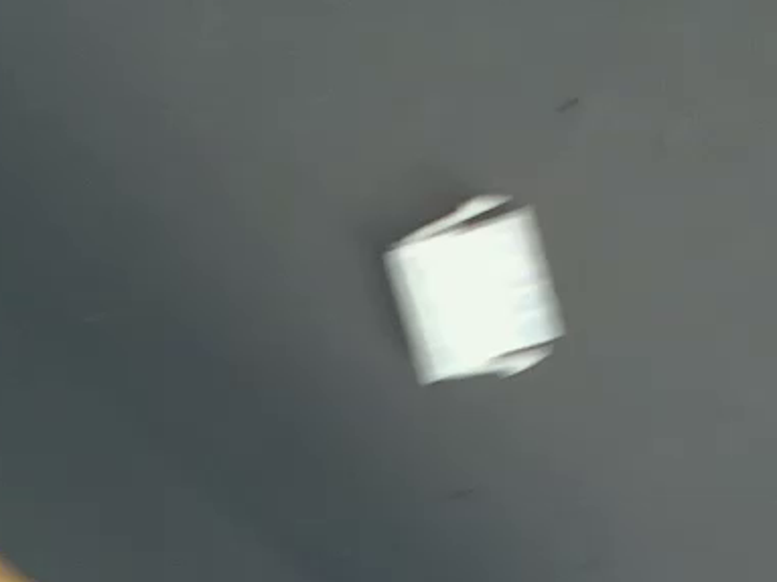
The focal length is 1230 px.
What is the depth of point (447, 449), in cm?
23.7
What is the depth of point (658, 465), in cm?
23.8
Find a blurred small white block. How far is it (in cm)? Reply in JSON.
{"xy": [471, 293], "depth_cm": 22.0}
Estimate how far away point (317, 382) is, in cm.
23.3
